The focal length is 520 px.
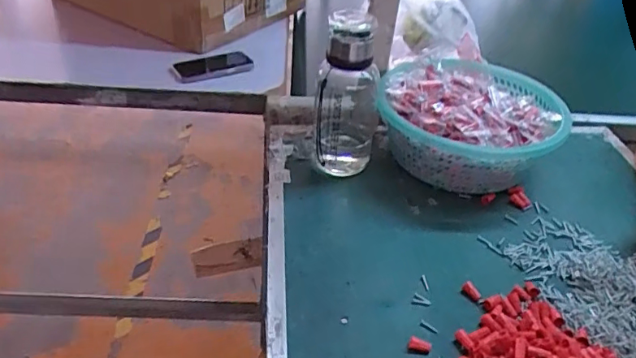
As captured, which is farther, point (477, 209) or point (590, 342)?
point (477, 209)

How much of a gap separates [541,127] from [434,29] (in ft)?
1.108

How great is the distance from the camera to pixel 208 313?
4.370 ft

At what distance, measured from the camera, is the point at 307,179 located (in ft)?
2.523

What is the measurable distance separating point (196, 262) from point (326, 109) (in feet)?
2.524

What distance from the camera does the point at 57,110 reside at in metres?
1.982

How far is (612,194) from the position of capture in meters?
0.802

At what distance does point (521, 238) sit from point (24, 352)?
123.1 centimetres

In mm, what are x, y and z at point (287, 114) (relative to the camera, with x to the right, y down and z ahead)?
(-54, -112, 900)

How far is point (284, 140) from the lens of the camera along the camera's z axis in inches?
33.17

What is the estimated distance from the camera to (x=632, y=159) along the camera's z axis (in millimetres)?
873

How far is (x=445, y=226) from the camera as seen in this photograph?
0.687 metres

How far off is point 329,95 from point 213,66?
0.367 m

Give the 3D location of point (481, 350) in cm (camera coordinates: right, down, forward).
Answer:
(16.4, 17.2, 51.7)

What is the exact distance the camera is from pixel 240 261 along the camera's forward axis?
139.7 cm

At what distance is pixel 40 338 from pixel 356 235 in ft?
3.423

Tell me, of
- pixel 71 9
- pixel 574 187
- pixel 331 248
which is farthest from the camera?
pixel 71 9

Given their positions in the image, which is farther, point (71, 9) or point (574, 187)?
point (71, 9)

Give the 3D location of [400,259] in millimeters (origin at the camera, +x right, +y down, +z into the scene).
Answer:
(99, 97, 625)

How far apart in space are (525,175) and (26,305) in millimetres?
1198

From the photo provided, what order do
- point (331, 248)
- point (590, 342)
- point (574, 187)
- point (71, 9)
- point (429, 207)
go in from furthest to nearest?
1. point (71, 9)
2. point (574, 187)
3. point (429, 207)
4. point (331, 248)
5. point (590, 342)

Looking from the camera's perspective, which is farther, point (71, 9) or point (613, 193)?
point (71, 9)

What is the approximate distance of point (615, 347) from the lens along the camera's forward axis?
1.744 ft
